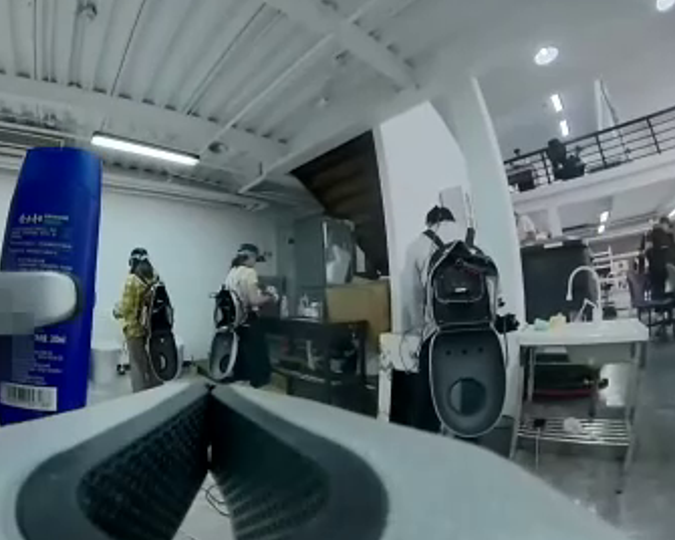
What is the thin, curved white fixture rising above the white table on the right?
It is a gooseneck faucet.
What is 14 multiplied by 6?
It's 84.
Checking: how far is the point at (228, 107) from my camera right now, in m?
Depth: 2.6 meters.
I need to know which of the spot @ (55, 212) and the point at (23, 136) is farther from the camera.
The point at (23, 136) is deeper.
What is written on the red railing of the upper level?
The railing is black, not red, and no writing is visible on it.
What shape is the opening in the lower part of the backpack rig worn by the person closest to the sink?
The opening is round.
